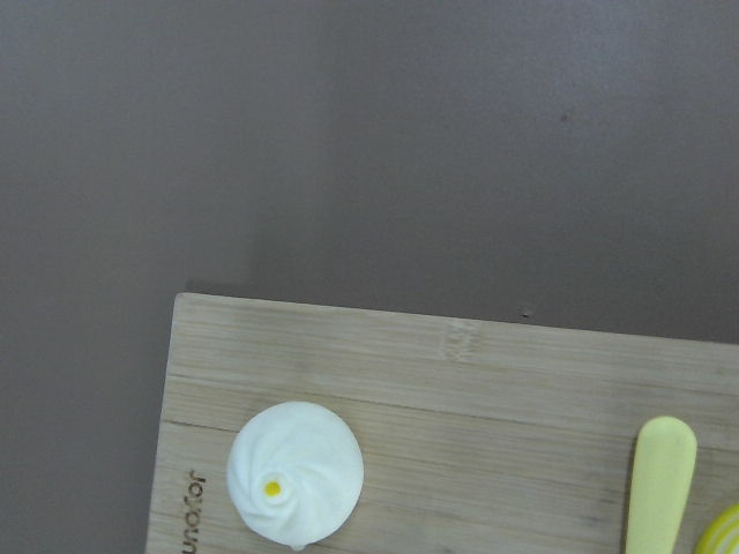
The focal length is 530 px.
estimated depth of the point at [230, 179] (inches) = 11.3
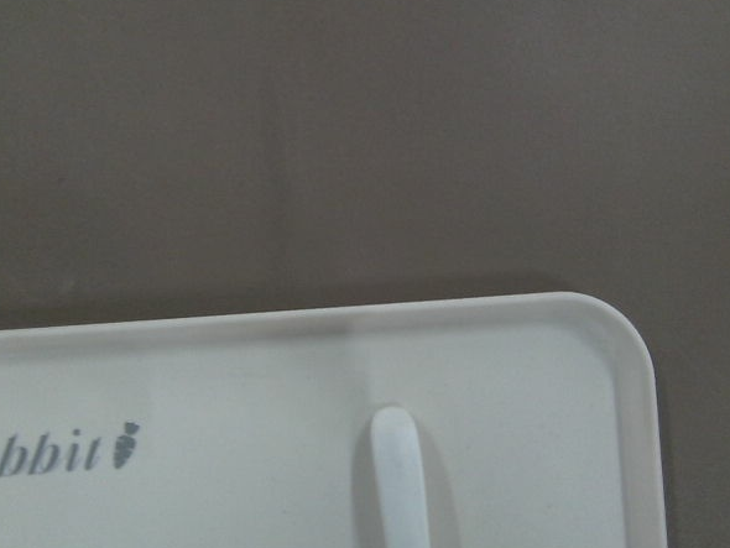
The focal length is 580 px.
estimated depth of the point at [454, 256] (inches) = 8.9
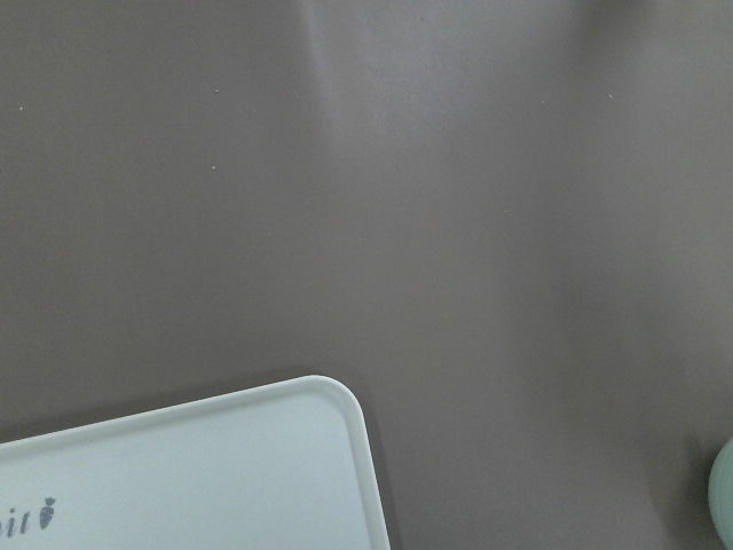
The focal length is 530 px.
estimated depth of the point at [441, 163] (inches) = 16.6
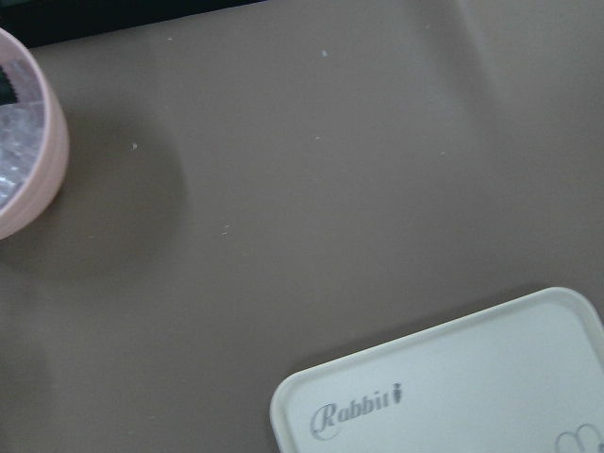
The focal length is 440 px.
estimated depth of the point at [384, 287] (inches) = 16.0
